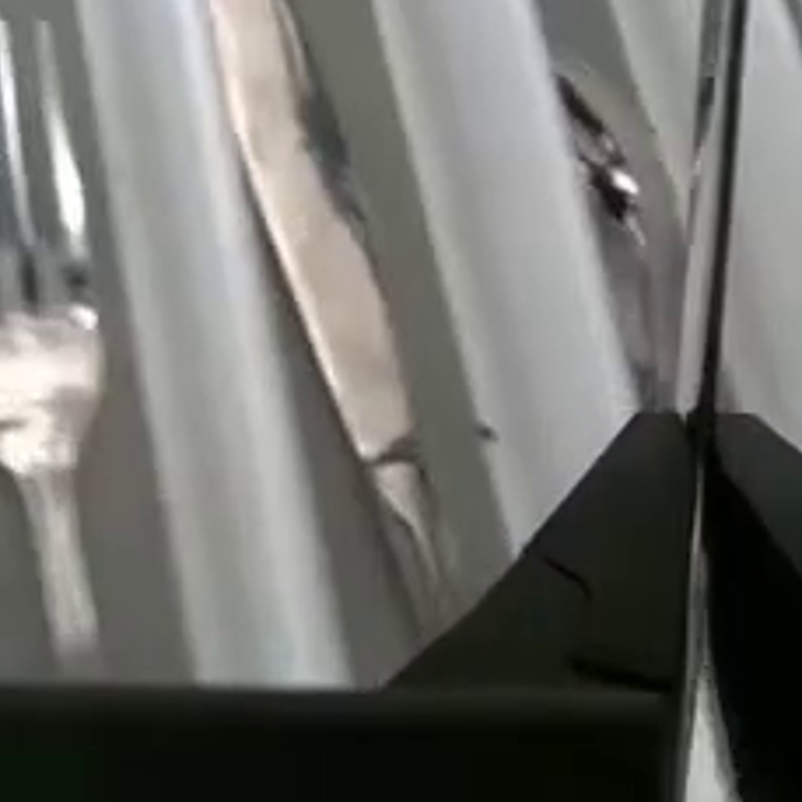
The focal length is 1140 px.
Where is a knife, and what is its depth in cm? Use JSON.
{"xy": [278, 113], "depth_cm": 22.1}
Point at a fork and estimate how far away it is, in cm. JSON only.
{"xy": [5, 274], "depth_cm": 18.7}
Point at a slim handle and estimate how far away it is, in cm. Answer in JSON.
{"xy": [50, 509], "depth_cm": 17.7}
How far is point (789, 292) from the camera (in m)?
0.243
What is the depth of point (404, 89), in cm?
23.8
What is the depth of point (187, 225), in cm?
18.8
